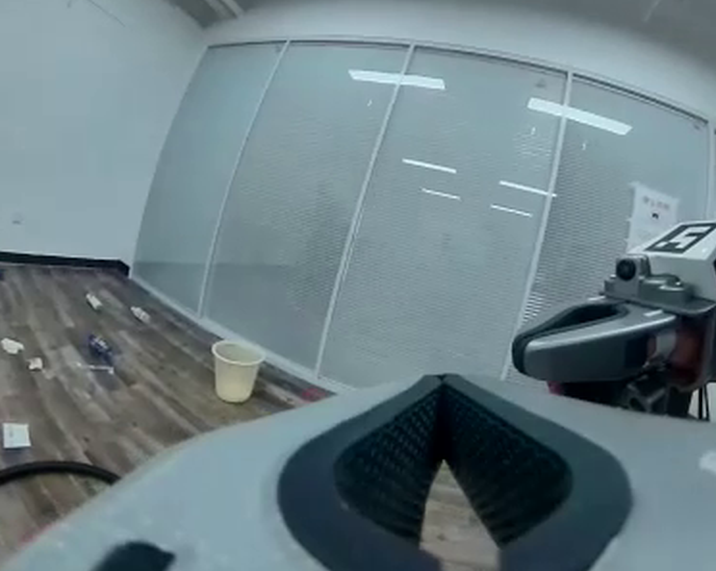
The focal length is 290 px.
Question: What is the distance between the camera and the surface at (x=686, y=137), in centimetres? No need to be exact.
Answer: 93 centimetres

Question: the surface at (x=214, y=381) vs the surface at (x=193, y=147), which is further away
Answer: the surface at (x=193, y=147)

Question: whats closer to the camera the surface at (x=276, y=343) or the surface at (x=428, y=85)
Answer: the surface at (x=428, y=85)

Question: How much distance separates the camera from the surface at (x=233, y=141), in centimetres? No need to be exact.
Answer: 212 centimetres

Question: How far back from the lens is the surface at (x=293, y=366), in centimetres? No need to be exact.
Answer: 197 centimetres

